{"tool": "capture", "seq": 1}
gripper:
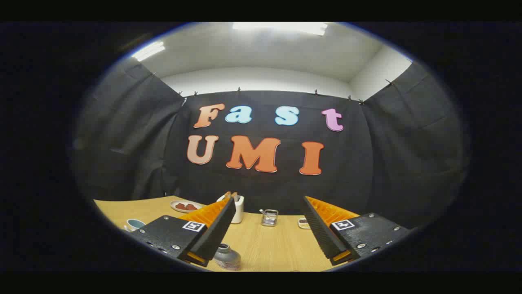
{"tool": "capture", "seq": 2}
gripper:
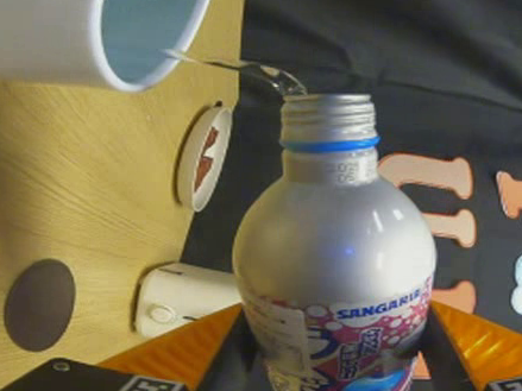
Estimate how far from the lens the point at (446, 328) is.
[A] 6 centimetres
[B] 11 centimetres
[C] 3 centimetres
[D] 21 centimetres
[B]

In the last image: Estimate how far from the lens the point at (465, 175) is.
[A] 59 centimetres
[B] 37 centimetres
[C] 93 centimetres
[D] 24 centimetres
[C]

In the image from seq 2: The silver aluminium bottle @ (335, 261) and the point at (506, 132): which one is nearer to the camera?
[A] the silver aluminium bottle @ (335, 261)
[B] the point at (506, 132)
[A]

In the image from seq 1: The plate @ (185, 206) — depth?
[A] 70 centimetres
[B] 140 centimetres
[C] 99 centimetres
[A]

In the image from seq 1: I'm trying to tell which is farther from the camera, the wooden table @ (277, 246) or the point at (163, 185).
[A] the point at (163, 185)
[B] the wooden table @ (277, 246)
[A]

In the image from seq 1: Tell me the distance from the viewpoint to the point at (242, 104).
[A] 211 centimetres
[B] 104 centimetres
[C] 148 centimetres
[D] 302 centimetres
[B]

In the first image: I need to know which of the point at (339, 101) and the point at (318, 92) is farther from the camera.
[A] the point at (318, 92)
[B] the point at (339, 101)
[A]

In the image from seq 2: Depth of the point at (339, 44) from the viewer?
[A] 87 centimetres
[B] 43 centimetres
[A]

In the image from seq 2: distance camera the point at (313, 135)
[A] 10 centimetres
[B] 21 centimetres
[A]

